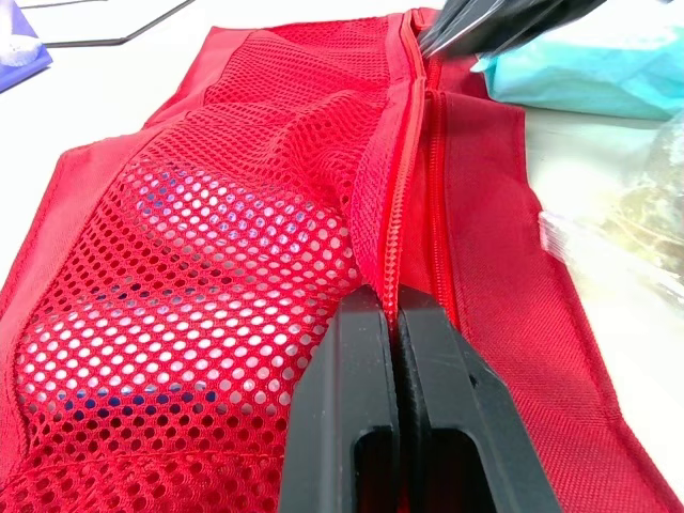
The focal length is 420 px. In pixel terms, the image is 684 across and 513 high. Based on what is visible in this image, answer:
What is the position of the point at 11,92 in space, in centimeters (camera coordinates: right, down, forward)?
(-26.1, -13.0, 32.3)

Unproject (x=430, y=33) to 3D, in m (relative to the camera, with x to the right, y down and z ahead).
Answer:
(0.028, -0.074, 0.136)

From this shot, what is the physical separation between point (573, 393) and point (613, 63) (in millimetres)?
139

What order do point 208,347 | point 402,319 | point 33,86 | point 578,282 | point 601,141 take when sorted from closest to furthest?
1. point 402,319
2. point 208,347
3. point 578,282
4. point 601,141
5. point 33,86

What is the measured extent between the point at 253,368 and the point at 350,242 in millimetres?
40

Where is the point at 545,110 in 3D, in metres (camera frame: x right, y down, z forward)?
(0.095, -0.070, 0.196)

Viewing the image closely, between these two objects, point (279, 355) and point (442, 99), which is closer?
point (279, 355)

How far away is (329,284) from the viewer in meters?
0.105

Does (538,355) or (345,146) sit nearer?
(538,355)

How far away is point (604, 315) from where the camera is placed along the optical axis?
0.116 m

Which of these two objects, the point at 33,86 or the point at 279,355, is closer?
the point at 279,355

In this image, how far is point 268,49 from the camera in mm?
221

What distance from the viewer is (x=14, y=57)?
0.330 metres

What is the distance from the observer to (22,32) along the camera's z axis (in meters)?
0.333

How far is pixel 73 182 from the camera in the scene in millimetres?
173

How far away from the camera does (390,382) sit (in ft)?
0.200

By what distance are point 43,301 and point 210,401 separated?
0.063m

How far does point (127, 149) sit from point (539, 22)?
6.01 inches

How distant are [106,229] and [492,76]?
0.174 meters

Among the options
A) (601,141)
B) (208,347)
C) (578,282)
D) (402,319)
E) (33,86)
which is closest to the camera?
(402,319)

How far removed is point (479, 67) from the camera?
206 millimetres

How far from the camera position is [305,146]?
0.143 metres

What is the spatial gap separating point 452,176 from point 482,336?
66 millimetres
